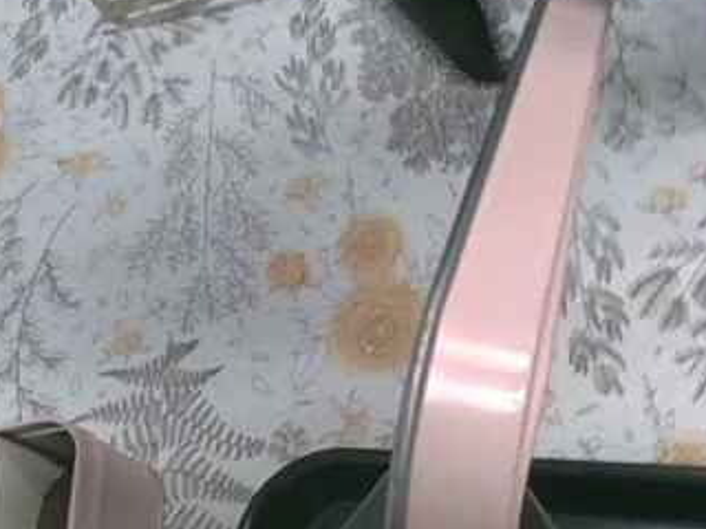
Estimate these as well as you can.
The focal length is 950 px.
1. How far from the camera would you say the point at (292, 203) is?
0.451 m
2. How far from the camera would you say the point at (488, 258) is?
0.095 m
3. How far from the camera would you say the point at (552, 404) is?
0.357 m
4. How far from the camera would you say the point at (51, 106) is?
0.542 m
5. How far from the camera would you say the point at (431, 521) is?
0.086 m
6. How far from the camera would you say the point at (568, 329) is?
0.371 m
